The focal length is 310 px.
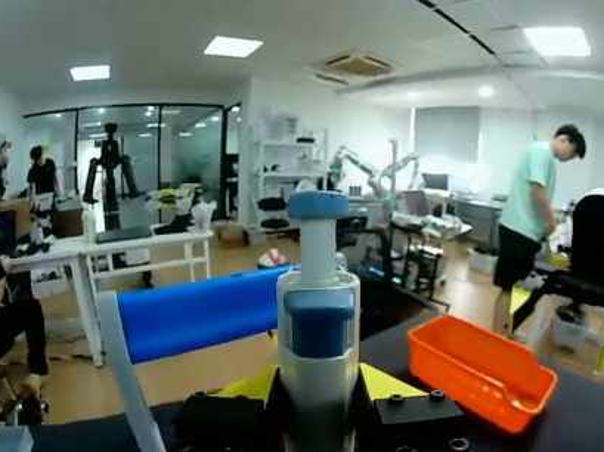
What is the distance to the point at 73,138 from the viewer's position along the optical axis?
14.008 feet

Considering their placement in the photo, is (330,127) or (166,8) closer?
(166,8)

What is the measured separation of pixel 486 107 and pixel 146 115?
20.053 feet

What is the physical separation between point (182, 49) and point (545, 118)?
17.653ft

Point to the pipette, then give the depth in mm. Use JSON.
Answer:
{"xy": [316, 370], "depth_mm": 76}

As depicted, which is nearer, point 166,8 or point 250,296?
point 250,296

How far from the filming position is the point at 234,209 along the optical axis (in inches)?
232.69

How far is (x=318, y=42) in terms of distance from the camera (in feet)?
10.444

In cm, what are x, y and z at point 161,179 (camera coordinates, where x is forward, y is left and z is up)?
(531.3, 256.8, 88.3)

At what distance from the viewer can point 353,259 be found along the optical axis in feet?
10.435

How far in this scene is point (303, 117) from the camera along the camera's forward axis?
5051mm

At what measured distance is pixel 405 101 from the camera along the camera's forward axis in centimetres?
536.1

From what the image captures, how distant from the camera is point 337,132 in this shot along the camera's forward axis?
17.844 feet

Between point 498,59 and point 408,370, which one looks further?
point 498,59

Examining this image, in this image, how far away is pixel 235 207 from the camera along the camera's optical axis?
5.879m

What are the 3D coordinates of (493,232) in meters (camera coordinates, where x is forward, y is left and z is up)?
(3.683, -2.590, -0.049)

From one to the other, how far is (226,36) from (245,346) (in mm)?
3132

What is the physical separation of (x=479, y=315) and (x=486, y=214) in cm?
297.3
